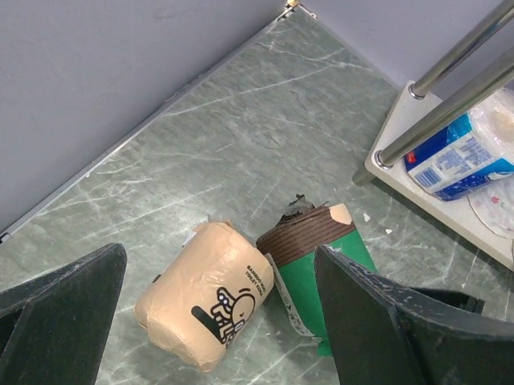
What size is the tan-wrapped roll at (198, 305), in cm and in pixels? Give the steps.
True size ≈ 12.4 cm
Edges: (163, 348), (250, 244)
Size in the image = √((250 − 163)² + (348 − 244)²) = 136 px
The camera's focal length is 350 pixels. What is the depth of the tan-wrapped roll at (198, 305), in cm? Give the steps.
Distance from the camera = focal length × true size ÷ size in the image = 350 × 12.4 ÷ 136 = 31.9 cm
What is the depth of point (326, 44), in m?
0.63
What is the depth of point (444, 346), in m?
0.07
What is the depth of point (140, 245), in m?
0.42
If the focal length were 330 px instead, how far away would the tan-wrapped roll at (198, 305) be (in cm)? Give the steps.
Distance from the camera = focal length × true size ÷ size in the image = 330 × 12.4 ÷ 136 = 30.1 cm
